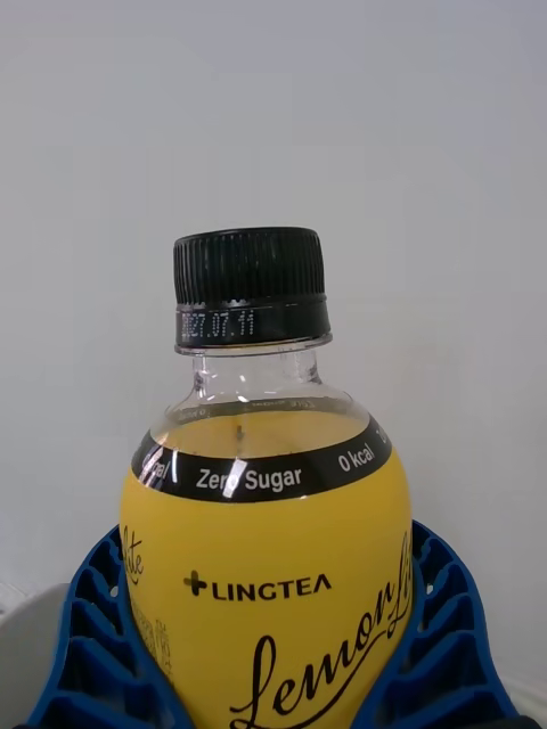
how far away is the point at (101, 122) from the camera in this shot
About 28.9 centimeters.
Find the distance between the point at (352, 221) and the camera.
About 21.6 centimeters.
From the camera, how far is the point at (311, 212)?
About 22.6 centimeters.
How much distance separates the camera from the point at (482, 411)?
About 20.4 centimeters.
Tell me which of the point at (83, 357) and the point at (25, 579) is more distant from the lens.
The point at (25, 579).
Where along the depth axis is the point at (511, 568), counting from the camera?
About 21.1 centimeters.
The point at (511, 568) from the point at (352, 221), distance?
About 18.3 centimeters.
